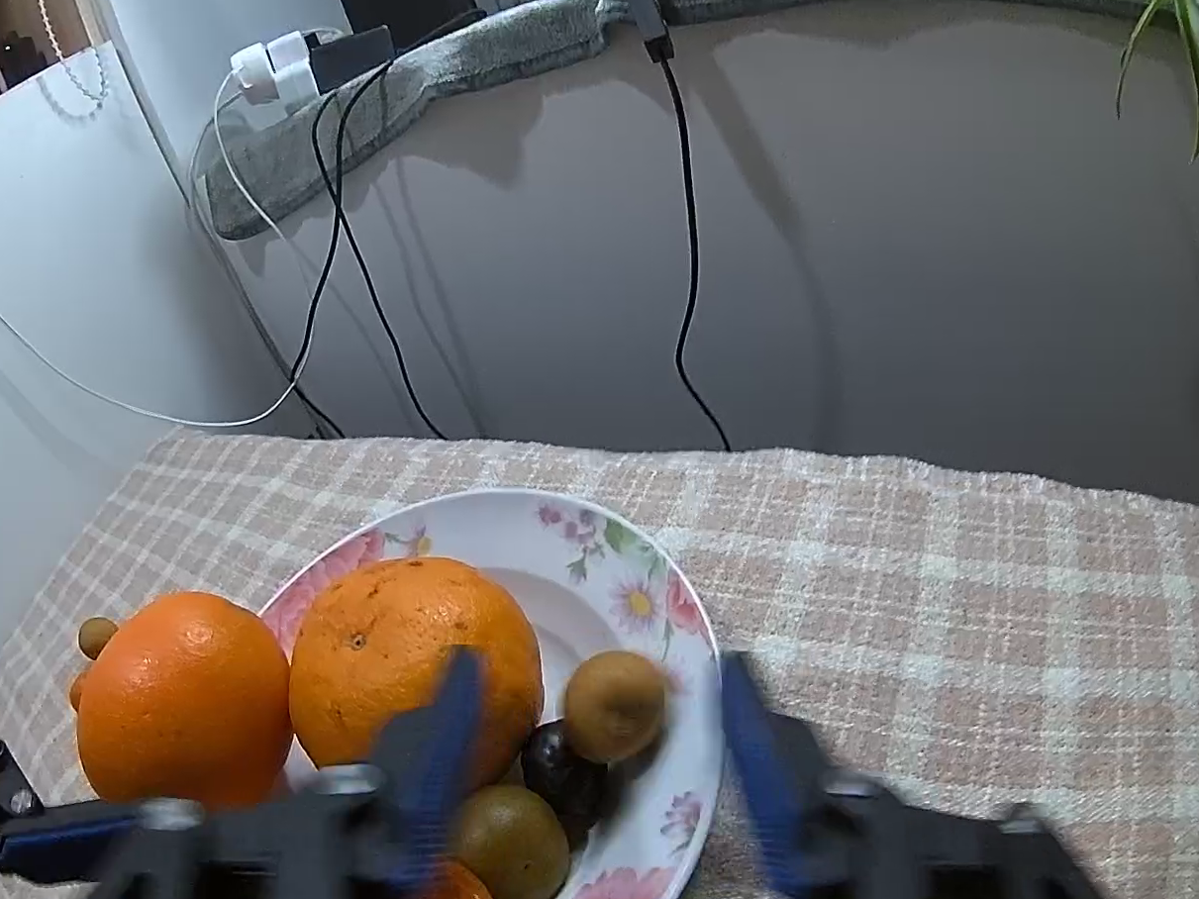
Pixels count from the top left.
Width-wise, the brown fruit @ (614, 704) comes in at 2.4 centimeters.
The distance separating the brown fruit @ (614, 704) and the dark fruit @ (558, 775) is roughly 2.4 centimeters.
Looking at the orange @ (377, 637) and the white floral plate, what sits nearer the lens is the orange.
